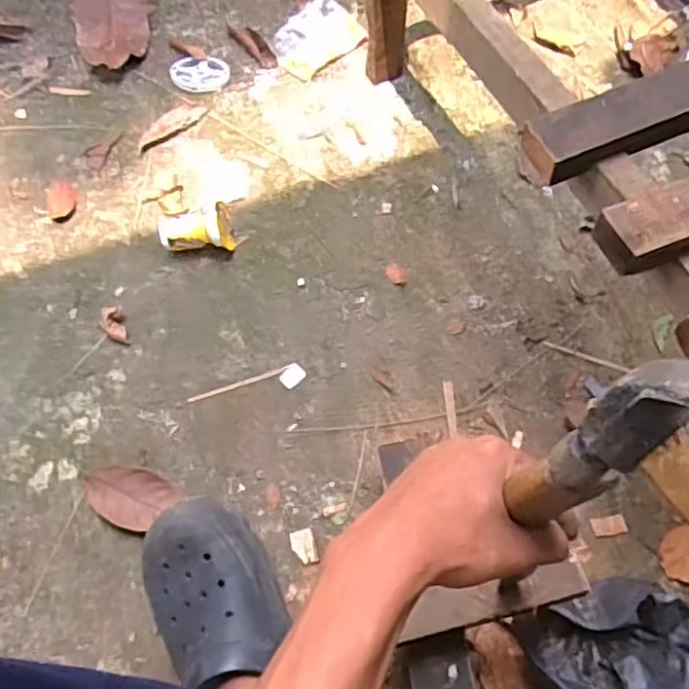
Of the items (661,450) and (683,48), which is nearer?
(661,450)

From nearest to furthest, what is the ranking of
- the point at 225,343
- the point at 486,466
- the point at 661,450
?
the point at 661,450, the point at 486,466, the point at 225,343

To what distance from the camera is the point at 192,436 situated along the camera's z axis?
886mm

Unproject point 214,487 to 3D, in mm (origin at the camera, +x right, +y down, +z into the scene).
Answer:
(-162, 177, 852)

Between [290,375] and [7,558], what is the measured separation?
0.408 meters

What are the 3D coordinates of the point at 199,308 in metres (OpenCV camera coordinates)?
(-0.203, -0.051, 0.962)

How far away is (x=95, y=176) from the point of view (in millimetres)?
1072

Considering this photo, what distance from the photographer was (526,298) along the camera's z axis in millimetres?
953

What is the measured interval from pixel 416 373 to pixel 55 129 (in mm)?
720

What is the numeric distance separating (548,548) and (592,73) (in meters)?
0.983

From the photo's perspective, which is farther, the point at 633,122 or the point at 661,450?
the point at 633,122

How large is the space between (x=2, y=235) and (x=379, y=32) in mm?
664

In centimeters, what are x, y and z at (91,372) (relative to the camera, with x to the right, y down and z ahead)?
(-34.3, 3.8, 92.9)

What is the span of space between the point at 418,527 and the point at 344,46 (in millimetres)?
1044

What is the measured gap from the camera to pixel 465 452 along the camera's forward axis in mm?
375

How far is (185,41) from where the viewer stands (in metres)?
1.203

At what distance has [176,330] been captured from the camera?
94.9cm

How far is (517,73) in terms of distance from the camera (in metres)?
0.758

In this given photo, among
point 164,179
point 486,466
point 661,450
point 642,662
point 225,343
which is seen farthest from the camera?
point 164,179

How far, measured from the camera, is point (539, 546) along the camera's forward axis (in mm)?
369

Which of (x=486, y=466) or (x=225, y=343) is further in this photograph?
(x=225, y=343)

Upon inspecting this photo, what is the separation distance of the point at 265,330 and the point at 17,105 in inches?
24.15

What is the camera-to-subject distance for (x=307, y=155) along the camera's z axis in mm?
1091
